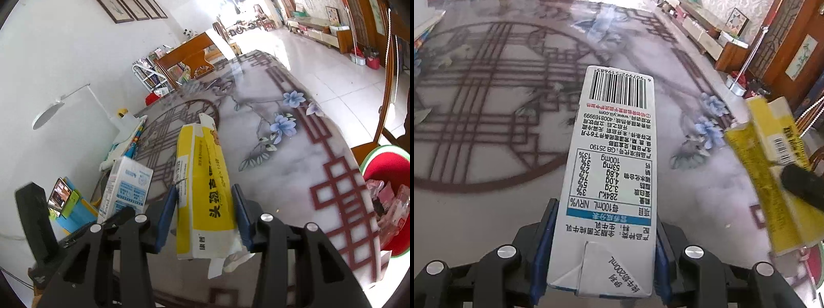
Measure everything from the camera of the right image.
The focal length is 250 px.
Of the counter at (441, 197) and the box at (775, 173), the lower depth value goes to the box.
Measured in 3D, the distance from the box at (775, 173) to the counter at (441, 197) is 11 in.
